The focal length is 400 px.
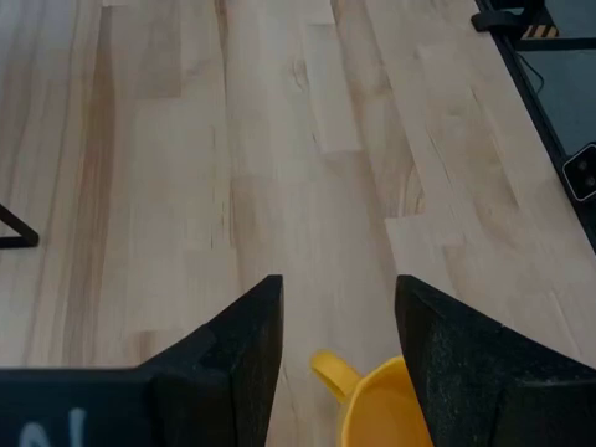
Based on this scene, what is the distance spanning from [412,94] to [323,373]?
1.091 ft

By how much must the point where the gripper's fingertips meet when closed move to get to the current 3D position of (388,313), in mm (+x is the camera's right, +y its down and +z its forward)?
(63, 56, 230)

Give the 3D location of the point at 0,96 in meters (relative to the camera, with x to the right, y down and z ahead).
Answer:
(-0.307, -0.131, 0.421)

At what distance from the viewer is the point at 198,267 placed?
34.9cm

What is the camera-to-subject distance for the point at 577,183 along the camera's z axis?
38.3 cm

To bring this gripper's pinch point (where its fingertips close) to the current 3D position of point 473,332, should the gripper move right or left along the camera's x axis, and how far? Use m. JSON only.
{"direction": "right", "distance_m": 0.018}

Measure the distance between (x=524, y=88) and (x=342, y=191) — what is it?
10.45 inches

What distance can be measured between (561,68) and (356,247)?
5.961 ft

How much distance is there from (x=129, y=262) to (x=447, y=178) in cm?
31.1

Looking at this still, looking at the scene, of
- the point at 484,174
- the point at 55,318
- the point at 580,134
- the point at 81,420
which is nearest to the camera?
the point at 81,420

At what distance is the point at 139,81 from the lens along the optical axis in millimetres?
438

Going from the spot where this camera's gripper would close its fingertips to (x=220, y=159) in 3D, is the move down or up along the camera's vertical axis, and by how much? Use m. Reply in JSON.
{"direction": "up", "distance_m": 0.083}

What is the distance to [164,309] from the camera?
0.332 meters

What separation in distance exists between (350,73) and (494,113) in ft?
0.550

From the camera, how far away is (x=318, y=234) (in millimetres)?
368

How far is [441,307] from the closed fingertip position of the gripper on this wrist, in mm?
31

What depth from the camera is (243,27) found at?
1.587ft

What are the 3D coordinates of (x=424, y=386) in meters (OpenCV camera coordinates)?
(0.027, 0.036, 0.086)

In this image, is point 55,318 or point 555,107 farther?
point 555,107

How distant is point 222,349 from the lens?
0.216 ft

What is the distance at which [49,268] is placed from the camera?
13.50 inches

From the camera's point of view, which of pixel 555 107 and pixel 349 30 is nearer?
pixel 349 30

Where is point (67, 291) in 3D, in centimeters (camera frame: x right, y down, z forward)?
(-19.0, 5.6, 33.5)

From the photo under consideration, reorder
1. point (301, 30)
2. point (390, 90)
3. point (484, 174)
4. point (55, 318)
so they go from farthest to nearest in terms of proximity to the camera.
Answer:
point (301, 30)
point (390, 90)
point (484, 174)
point (55, 318)

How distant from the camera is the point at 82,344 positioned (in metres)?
0.317

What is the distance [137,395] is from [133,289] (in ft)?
1.083

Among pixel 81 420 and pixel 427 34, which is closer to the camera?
pixel 81 420
